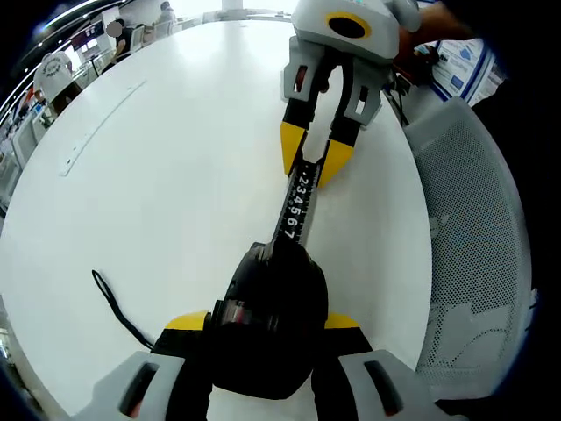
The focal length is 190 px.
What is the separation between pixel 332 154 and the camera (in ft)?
0.47

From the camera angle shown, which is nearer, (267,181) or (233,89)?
(267,181)

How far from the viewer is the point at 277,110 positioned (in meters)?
0.23

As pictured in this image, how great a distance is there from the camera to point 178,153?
0.19 metres

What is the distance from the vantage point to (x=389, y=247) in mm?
167

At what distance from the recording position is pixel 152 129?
0.21 metres

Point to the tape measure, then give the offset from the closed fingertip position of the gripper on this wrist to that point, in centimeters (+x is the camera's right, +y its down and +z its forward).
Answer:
[270, 303], offset (-0.4, -2.7, -4.7)

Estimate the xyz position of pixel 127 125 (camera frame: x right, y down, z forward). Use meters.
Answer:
(-0.238, -0.160, 0.211)

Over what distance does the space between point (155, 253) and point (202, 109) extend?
209 mm

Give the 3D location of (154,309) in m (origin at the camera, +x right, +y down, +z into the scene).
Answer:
(-0.102, 0.077, 0.129)

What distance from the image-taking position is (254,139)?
20.4 centimetres

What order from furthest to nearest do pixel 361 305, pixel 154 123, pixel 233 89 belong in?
1. pixel 233 89
2. pixel 154 123
3. pixel 361 305

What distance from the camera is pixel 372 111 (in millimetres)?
118

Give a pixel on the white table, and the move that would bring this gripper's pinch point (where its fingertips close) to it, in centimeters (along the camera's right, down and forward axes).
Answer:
[176,175], offset (-10.4, -10.8, 6.3)

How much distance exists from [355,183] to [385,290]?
120mm

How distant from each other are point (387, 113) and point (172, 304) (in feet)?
1.48

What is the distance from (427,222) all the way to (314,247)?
0.17m

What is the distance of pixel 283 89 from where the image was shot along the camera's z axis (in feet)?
0.43

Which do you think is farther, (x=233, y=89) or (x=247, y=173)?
(x=233, y=89)
